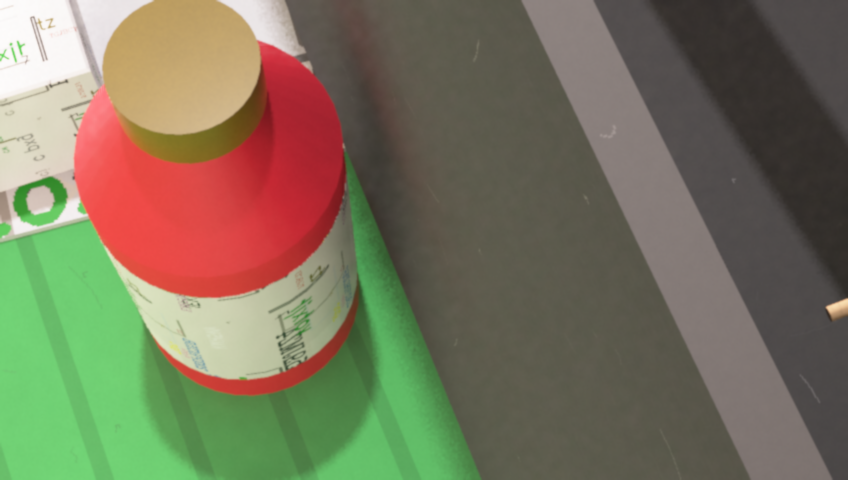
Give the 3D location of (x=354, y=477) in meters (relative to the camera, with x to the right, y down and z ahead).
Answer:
(-0.018, 0.061, 0.382)

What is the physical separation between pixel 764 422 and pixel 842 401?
0.778 ft

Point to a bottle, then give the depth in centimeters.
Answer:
[221,197], 29.6 centimeters

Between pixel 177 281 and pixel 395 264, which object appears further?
pixel 395 264

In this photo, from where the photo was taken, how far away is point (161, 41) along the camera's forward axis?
28.3 cm

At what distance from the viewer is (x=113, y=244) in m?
0.31

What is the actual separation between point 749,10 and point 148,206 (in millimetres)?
205

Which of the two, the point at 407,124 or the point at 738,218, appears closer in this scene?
the point at 407,124

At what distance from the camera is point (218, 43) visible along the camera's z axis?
28.3cm

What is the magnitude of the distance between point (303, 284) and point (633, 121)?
170 mm

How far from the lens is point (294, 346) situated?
1.193 ft

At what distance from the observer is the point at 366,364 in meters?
0.39

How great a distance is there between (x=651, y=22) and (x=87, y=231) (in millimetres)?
169

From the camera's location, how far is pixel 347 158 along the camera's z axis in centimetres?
41.5

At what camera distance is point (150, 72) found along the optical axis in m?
0.28

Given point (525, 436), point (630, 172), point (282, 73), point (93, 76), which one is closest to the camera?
point (630, 172)

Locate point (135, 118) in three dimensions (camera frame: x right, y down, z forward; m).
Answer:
(-0.054, -0.023, 0.277)

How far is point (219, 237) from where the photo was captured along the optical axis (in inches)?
11.88
